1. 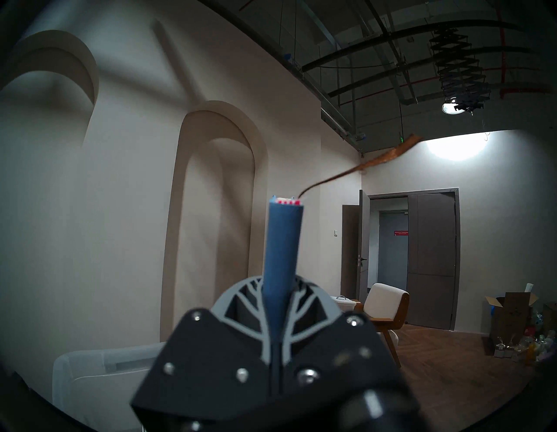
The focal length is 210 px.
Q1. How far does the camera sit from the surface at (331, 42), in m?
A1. 3.40 m

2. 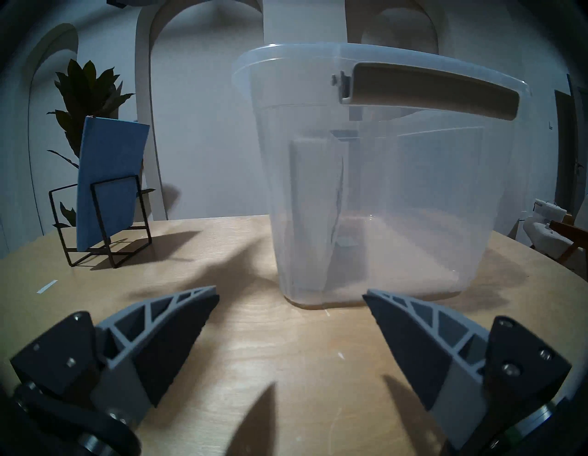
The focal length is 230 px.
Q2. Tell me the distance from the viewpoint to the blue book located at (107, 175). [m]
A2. 0.32 m

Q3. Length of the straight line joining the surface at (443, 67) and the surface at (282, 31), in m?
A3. 1.45 m

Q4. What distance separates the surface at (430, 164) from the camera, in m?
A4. 0.17 m

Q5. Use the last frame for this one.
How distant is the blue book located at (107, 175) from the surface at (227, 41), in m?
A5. 1.49 m

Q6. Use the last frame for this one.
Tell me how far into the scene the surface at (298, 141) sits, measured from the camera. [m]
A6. 0.16 m

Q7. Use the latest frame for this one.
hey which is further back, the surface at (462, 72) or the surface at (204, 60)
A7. The surface at (204, 60)

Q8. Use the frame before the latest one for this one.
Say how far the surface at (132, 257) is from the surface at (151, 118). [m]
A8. 0.79 m

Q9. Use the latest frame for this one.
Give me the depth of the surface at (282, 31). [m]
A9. 1.15 m

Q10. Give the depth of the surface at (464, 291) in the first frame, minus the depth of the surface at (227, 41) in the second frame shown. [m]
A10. 1.33 m

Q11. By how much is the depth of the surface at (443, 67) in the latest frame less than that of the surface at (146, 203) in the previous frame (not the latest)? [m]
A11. 0.98 m

